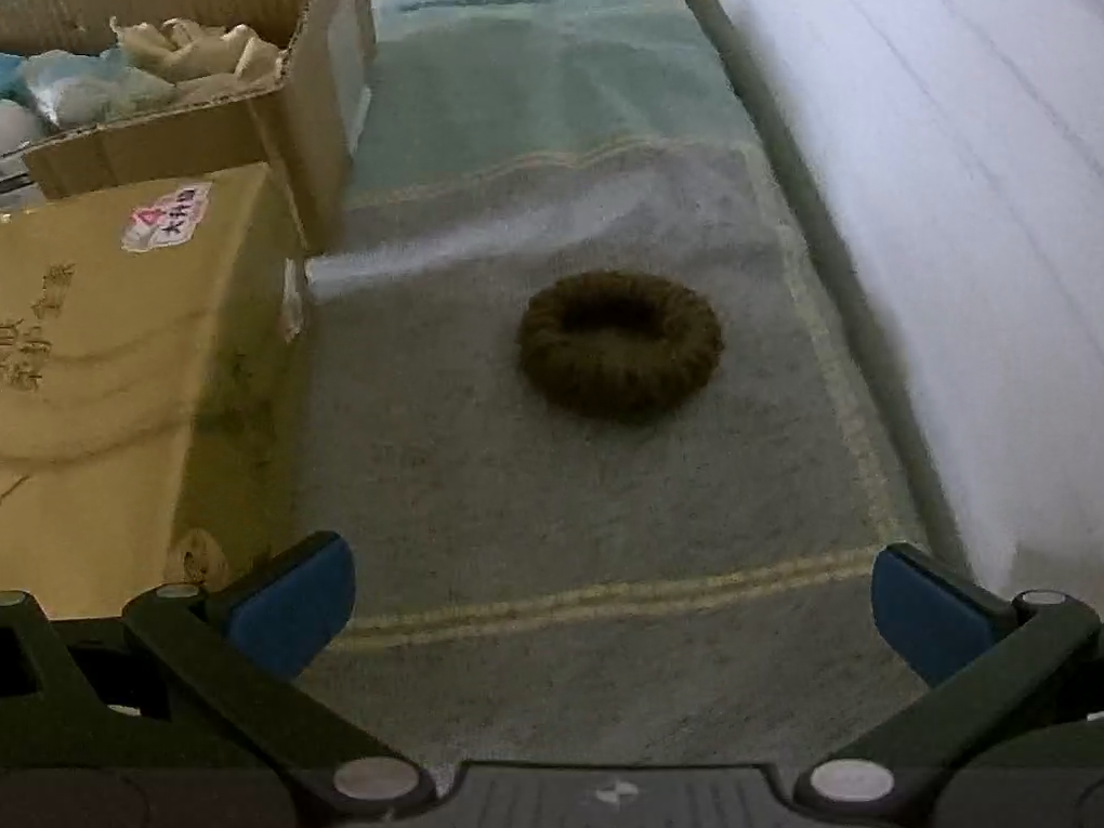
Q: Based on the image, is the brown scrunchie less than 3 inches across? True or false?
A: True
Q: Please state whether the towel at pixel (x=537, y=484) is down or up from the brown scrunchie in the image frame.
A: Down
